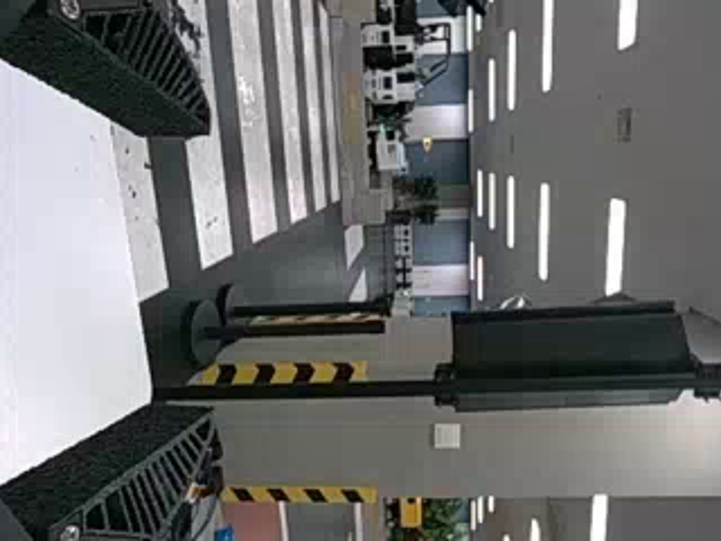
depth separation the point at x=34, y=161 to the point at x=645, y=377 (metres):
0.92
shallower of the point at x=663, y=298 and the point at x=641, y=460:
point at x=641, y=460
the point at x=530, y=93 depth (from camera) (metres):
6.67
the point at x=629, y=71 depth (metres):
3.56
